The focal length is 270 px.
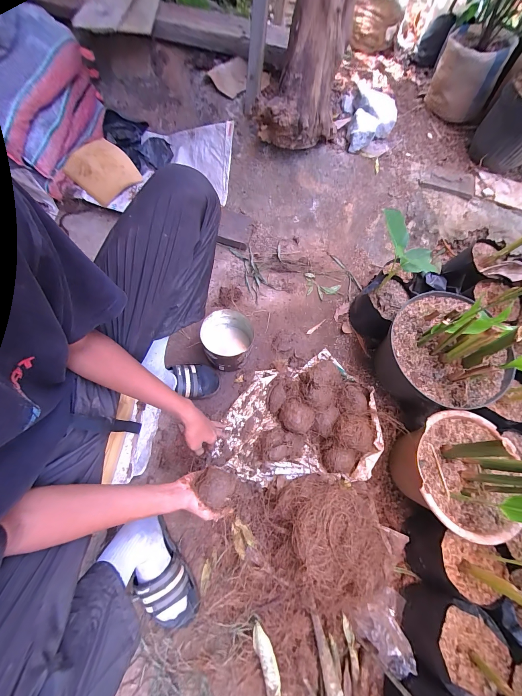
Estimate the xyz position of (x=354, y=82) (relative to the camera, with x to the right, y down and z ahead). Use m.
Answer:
(0.411, -1.167, 1.177)

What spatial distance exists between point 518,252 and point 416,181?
0.50 meters

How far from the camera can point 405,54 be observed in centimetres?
134.9

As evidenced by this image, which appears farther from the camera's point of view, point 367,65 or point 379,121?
point 367,65

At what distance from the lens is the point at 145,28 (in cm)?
94.9

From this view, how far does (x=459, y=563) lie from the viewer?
0.61m

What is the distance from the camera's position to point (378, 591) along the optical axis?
68.6 cm

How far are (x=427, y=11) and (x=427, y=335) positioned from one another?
6.309 feet

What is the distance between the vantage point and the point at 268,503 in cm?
70.8

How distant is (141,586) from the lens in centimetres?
59.8

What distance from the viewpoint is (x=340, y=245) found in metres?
1.06

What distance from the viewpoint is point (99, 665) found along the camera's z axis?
0.40 m

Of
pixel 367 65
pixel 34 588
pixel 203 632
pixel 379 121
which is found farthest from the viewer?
pixel 367 65

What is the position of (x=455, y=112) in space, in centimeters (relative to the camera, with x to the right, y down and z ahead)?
(81.6, -98.8, 112.5)

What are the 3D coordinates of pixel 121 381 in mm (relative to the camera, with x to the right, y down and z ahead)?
(-248, 59, 477)

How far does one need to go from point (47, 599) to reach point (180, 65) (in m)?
1.55

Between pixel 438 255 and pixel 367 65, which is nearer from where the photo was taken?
pixel 438 255

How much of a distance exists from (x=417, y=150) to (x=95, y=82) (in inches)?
50.90

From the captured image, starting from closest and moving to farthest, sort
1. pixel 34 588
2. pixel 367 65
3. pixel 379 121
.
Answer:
pixel 34 588 < pixel 379 121 < pixel 367 65

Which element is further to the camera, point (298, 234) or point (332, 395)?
point (298, 234)

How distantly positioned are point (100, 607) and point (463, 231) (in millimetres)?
1487

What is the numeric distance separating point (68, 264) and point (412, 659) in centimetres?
95.4

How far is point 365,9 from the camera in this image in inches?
45.55
